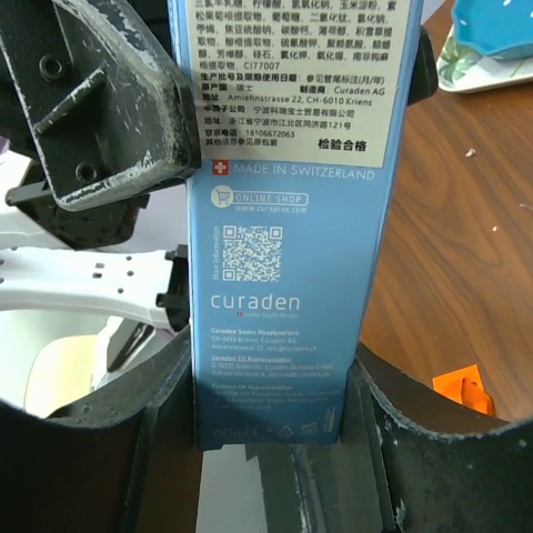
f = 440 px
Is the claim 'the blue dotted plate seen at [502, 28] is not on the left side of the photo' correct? Yes
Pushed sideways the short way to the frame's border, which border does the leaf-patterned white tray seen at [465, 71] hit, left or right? Right
